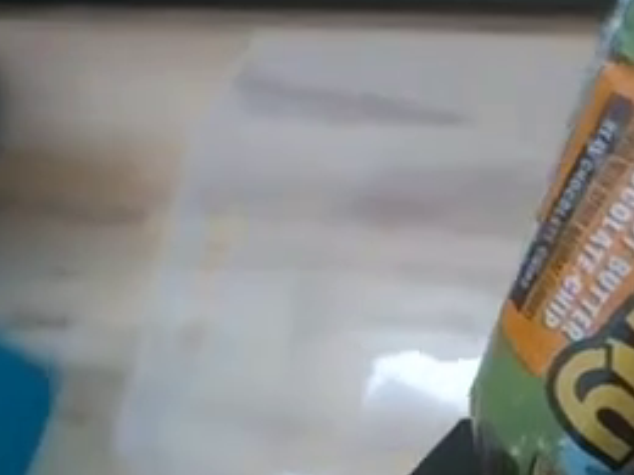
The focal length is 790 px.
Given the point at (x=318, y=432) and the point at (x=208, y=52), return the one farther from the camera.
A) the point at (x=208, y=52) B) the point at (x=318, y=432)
A
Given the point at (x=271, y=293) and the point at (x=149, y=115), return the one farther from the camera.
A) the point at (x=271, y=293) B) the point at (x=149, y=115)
B
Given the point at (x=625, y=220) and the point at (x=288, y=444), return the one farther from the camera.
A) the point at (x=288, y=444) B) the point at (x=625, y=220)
A
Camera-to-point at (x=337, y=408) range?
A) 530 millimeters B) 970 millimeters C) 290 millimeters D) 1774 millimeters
C
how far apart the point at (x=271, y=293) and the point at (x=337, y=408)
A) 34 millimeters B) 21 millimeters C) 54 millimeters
C
